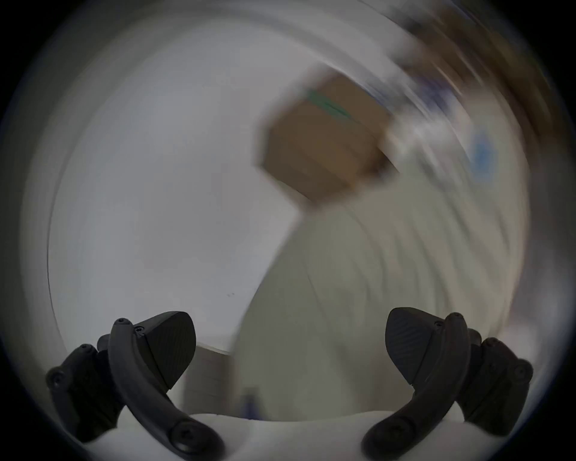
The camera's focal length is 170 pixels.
distance from camera to the surface at 282,188: 1.244 m
estimated depth of the surface at 229,172: 1.143 m
dist the surface at 361,326 to the surface at 234,177: 1.165 m
depth reading for the surface at 361,326: 0.307 m
farther-by the surface at 168,186 vs the surface at 301,134: 0.423 m
range to the surface at 194,278: 1.127 m
